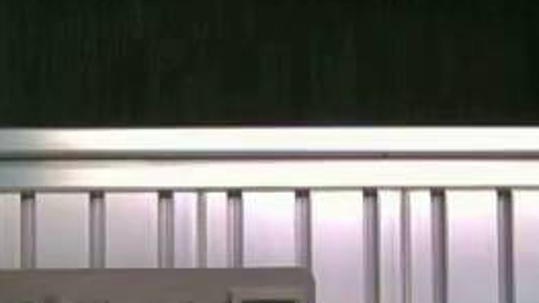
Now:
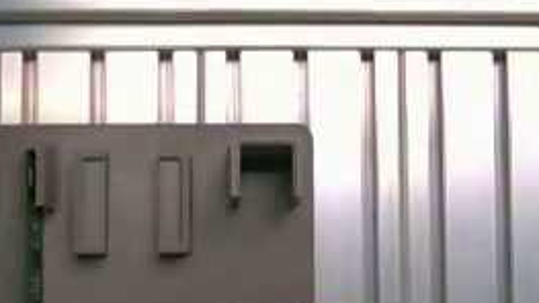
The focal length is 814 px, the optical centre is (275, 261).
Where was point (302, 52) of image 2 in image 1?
[304, 192]
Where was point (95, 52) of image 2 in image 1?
[93, 192]
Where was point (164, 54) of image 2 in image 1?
[164, 195]
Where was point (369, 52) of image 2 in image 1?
[372, 191]
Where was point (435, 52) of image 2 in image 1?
[438, 190]
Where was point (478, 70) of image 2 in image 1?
[482, 208]
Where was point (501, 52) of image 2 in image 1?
[505, 190]
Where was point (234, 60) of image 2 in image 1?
[236, 200]
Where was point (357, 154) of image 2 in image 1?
[360, 295]
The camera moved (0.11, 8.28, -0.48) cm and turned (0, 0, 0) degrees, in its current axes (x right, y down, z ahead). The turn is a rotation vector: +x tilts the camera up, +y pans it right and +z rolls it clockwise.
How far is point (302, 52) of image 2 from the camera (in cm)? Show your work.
Same point in image 1: (304, 192)
Lens distortion: small
With the camera's turn undone = (304, 192) rotated by (0, 0, 0) degrees = (304, 192)
Shift in y = 192 - 52 = 140 px
Pixels from centre = 192 - 261 = -69 px
Depth = (focal length * move down - pixels from centre * move ahead) / shift = (814 * 8.28 - (-69) * (-0.48)) / 140 = (6739.92 - 33.12) / 140 = 6706.8 / 140 = 47.9 cm
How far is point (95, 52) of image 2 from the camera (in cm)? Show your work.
Same point in image 1: (93, 192)
Lens distortion: small
With the camera's turn undone = (93, 192) rotated by (0, 0, 0) degrees = (93, 192)
Shift in y = 192 - 52 = 140 px
Pixels from centre = 192 - 261 = -69 px
Depth = (focal length * move down - pixels from centre * move ahead) / shift = (814 * 8.28 - (-69) * (-0.48)) / 140 = (6739.92 - 33.12) / 140 = 6706.8 / 140 = 47.9 cm
